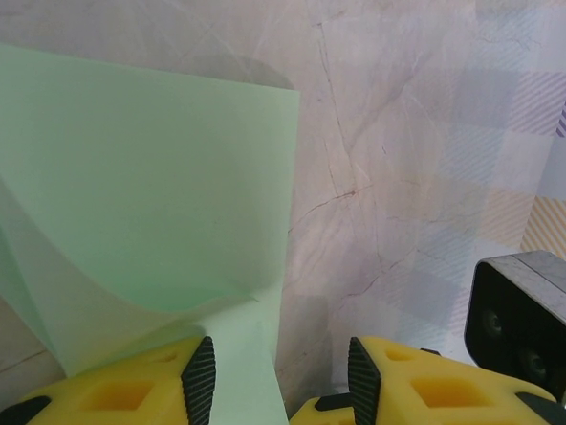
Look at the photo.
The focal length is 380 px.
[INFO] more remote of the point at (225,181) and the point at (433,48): point at (433,48)
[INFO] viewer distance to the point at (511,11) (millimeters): 215
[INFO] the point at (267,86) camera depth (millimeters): 90
